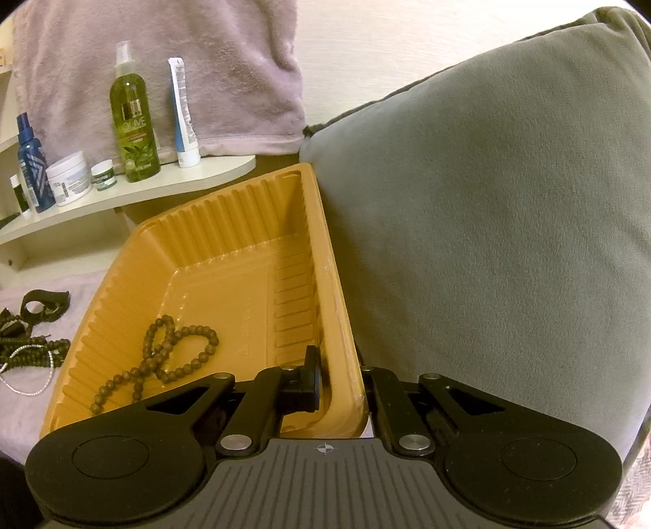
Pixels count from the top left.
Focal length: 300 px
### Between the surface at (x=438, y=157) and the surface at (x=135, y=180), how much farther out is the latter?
140mm

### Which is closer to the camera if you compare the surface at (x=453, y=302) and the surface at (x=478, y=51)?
The surface at (x=453, y=302)

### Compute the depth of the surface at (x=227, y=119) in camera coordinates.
311mm

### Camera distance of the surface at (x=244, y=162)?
309mm

